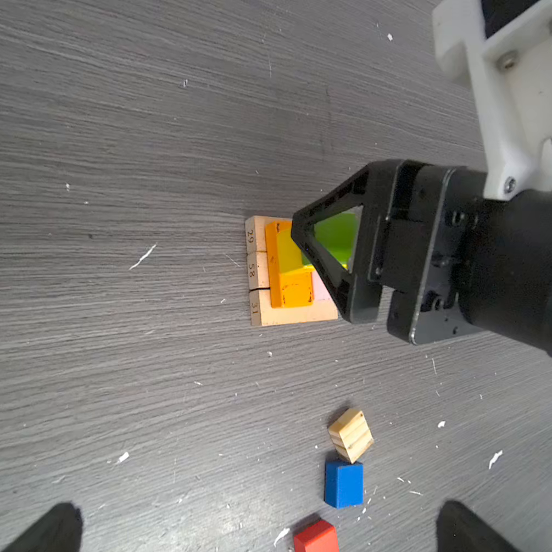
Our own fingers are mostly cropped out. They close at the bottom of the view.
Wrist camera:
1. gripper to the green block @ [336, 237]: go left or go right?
right
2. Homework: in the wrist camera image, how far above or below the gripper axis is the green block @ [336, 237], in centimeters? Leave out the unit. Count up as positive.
+3.1
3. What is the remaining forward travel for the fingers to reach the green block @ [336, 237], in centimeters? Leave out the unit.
14.4
